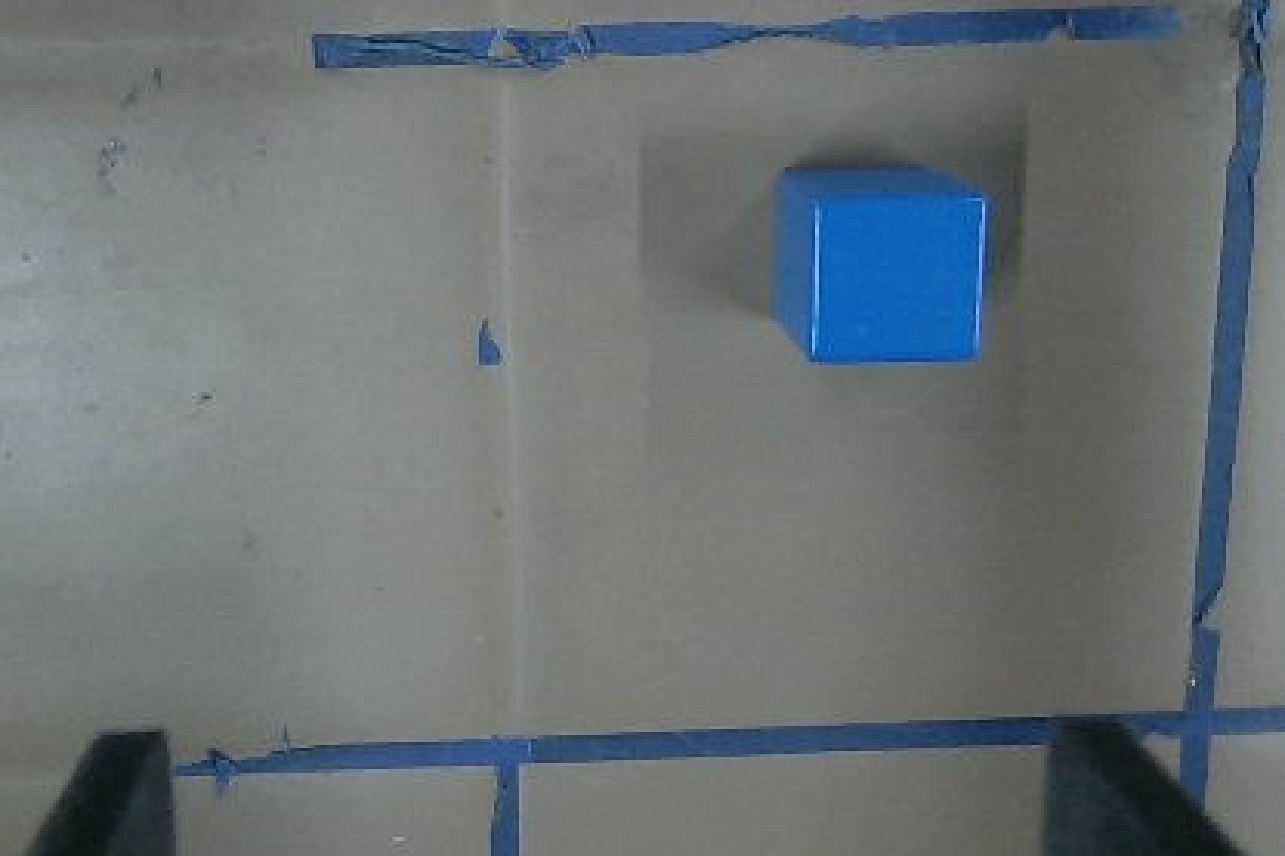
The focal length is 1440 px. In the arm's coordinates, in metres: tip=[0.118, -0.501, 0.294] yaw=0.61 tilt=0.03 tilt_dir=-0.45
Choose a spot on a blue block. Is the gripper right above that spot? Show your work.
Blue block: pixel (881, 248)
Going straight down, the gripper lands at: (519, 293)
Offset right in the image: about 0.101 m
Offset up in the image: about 0.019 m
Image right, in the arm's axes = (cos(yaw), sin(yaw)) = (cos(0.61), sin(0.61)) = (0.820, 0.573)
Image up, in the arm's axes = (-sin(yaw), cos(yaw)) = (-0.573, 0.820)
Move = offset right * image right + offset up * image up = 0.101 * (0.820, 0.573) + 0.019 * (-0.573, 0.820) = (0.072, 0.073) m
New position = tip + move = (0.118, -0.501) + (0.072, 0.073) = (0.190, -0.428) m
Length of the move = sqrt(0.072^2 + 0.073^2) = 0.103 m
Lined up (within 0.02 m)? 0.103 >= 0.02, so no
